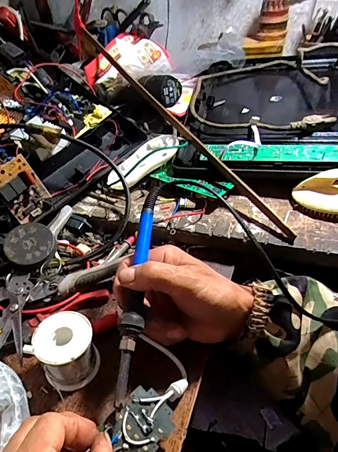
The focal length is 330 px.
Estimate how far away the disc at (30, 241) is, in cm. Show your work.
Opposite edges: (3, 244), (56, 244)
True size across the view ≈ 6.3 cm
Apparent size = 56 − 3 = 53 px
Distance from the camera = focal length × true size ÷ apparent size = 330 × 6.3 ÷ 53 = 39.2 cm
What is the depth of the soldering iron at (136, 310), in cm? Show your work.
Opposite edges: (149, 193), (123, 406)
True size across the view ≈ 19.3 cm
Apparent size = √((149 − 123)² + (406 − 193)²) = 215 px
Distance from the camera = focal length × true size ÷ apparent size = 330 × 19.3 ÷ 215 = 29.6 cm
